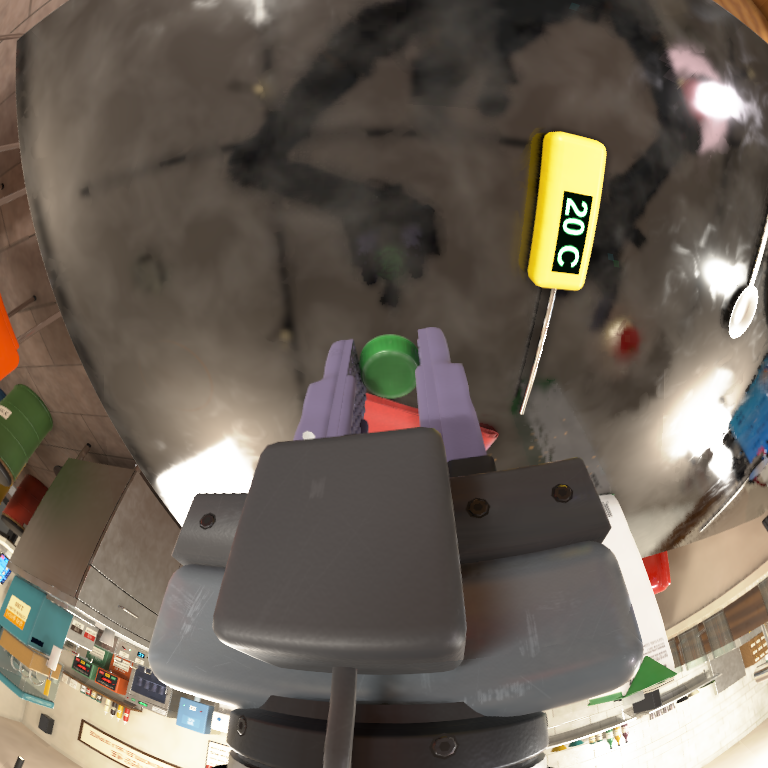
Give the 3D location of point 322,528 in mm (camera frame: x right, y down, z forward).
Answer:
(-8, 19, 44)

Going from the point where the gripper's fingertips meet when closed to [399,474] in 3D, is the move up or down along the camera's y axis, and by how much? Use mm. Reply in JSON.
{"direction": "down", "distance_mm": 23}

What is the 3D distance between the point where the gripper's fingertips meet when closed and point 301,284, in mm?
87

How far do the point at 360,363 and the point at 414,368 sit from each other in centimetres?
2.2

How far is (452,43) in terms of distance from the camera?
0.391 ft

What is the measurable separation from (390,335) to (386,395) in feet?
0.086

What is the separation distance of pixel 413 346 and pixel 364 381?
0.025m

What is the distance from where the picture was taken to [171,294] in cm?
20.7

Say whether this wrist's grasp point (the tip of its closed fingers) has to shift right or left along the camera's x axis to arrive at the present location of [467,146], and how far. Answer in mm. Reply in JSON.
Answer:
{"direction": "right", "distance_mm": 41}

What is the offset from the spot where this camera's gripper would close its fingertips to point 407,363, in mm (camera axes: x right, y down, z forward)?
(7, 2, -13)

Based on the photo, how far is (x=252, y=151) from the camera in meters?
0.156

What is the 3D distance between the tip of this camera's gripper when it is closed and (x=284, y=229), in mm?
101

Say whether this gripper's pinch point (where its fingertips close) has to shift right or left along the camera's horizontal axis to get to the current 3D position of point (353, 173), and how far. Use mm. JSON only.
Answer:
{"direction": "left", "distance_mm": 19}

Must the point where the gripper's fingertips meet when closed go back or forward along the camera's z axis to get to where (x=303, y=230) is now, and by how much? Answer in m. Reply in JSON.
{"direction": "forward", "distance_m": 0.027}

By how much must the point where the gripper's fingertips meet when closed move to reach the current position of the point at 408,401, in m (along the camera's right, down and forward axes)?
(0.015, 0.023, 0.101)

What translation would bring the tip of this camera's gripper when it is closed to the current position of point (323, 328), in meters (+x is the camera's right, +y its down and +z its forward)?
(-0.042, -0.025, 0.066)

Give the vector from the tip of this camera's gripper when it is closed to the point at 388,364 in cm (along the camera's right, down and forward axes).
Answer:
(-0.1, 0.3, -1.3)

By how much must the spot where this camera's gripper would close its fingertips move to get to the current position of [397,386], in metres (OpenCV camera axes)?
(0.003, 0.012, -0.006)

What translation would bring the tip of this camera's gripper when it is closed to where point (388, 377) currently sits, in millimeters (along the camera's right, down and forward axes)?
(-1, 8, -9)

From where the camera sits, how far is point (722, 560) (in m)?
0.589
